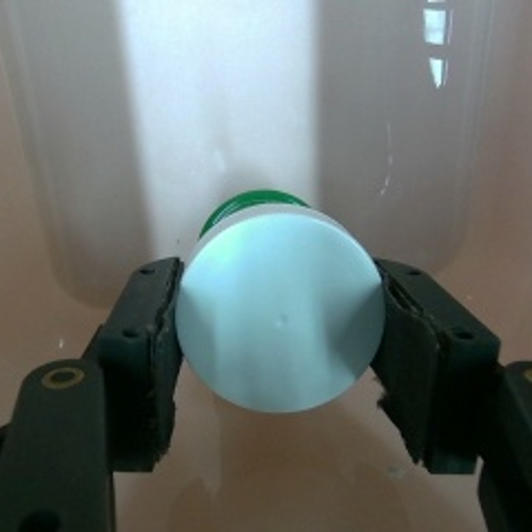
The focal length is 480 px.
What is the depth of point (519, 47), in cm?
14.4
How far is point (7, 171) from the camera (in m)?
0.152
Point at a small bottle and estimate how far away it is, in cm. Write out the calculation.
Pixel: (280, 300)
Opposite edges: (233, 402), (325, 217)
Size in the image = sqrt((325 - 233)**2 + (402 - 217)**2) = 207 px
Physical size ~ 3.9 cm
Distance = focal length * physical size / size in the image = 480 * 3.9 / 207 = 9.0 cm
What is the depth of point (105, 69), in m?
0.142
